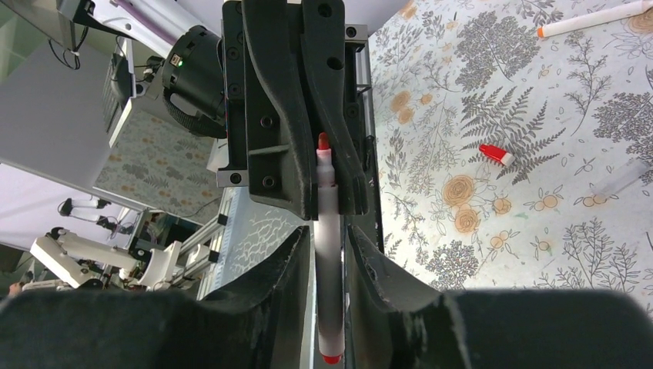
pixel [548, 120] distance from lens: 0.34 meters
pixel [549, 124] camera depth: 0.34 meters
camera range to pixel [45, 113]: 1.97 meters
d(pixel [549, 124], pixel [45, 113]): 2.55 meters
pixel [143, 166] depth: 2.22 meters
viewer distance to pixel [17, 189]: 2.58 meters
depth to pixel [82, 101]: 2.14 meters
